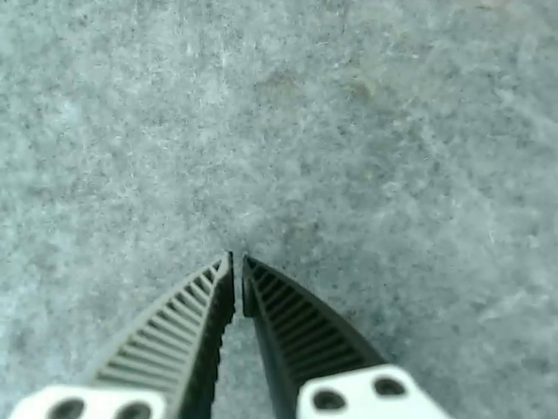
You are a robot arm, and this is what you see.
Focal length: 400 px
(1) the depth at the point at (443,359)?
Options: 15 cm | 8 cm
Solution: 15 cm
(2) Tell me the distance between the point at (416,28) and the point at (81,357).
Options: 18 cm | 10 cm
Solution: 18 cm
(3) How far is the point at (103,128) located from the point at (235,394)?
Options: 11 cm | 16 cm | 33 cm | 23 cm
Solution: 11 cm
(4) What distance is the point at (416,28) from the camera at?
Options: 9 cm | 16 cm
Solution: 16 cm
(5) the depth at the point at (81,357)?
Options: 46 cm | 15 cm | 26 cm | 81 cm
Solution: 15 cm
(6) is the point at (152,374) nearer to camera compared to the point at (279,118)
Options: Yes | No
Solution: Yes
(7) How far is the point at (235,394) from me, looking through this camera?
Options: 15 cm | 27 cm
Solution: 15 cm
